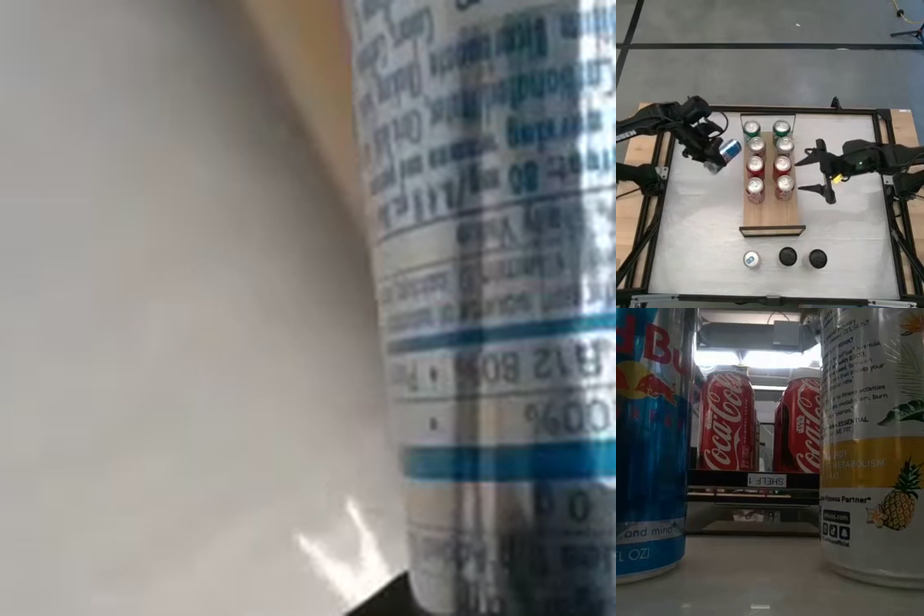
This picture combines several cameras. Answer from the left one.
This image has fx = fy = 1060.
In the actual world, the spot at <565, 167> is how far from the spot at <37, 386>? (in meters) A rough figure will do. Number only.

0.24

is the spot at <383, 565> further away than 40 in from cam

no

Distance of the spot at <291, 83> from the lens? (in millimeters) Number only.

261

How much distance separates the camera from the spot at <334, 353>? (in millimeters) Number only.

336

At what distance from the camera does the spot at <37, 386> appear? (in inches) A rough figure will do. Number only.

12

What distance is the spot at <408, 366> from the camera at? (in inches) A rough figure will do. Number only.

3

